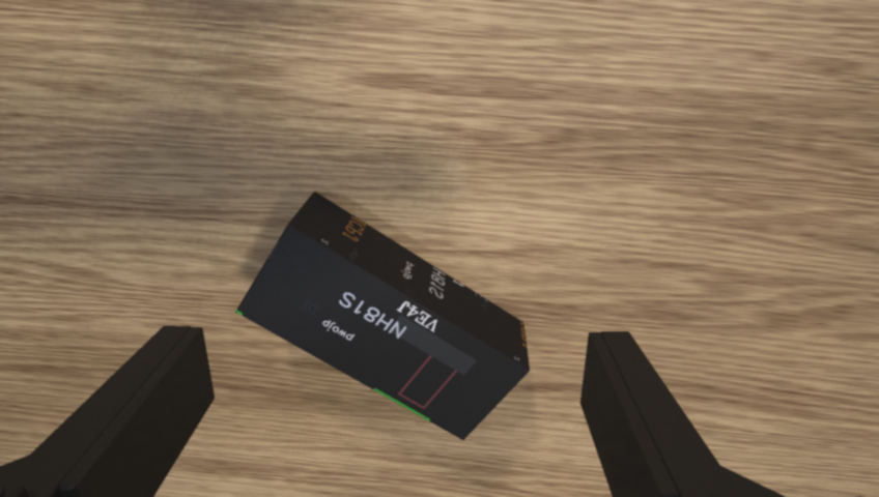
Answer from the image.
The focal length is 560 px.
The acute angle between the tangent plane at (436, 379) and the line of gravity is 90 deg.
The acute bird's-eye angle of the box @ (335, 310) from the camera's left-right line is 34 deg.
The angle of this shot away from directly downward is 26 deg.
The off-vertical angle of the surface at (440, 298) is 0 deg.
